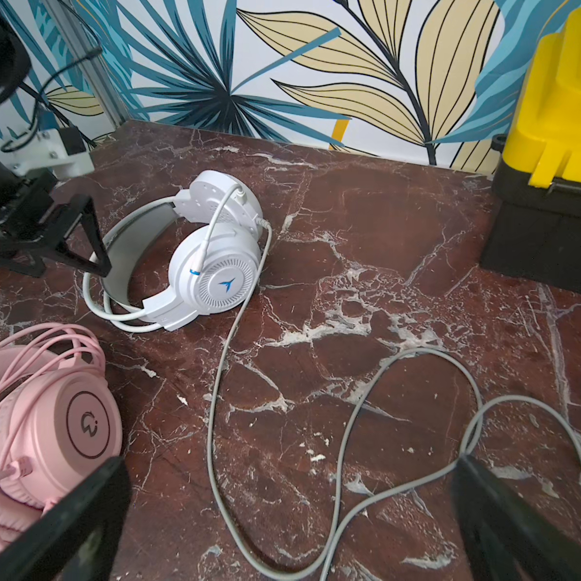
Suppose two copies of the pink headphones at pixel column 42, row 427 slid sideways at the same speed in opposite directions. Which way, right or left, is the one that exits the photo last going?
right
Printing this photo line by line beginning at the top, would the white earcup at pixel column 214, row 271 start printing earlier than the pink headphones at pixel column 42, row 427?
yes
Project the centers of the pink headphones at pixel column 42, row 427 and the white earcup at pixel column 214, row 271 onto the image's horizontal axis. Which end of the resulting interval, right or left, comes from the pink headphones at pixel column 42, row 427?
left
